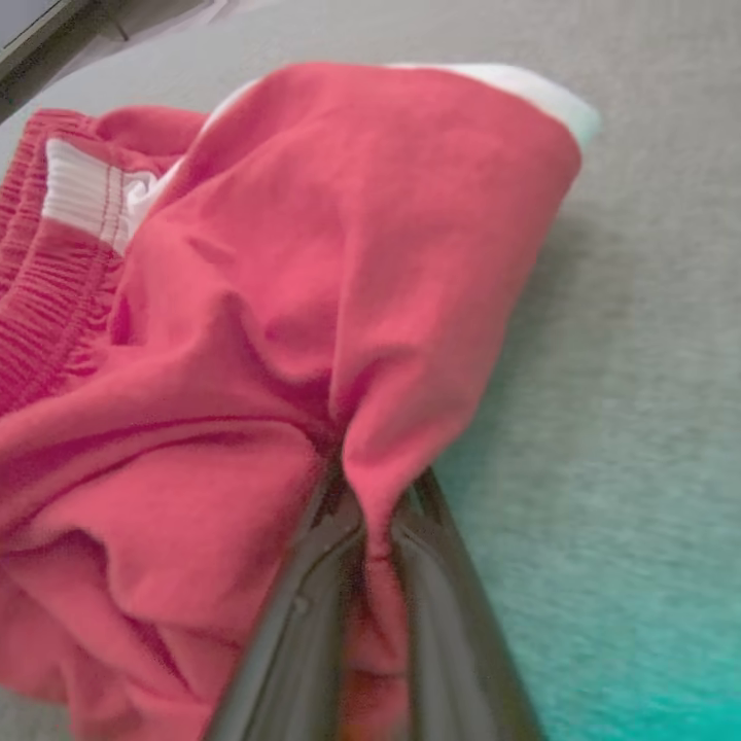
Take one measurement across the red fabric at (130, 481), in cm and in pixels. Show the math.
Physical size ≈ 13.4 cm
Edge pixels: (59, 702), (262, 78)
Size in pixels = √((262 − 59)² + (702 − 78)²) = 656 px
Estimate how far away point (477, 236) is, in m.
0.082
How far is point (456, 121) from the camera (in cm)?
8.7
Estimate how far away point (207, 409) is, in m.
0.090
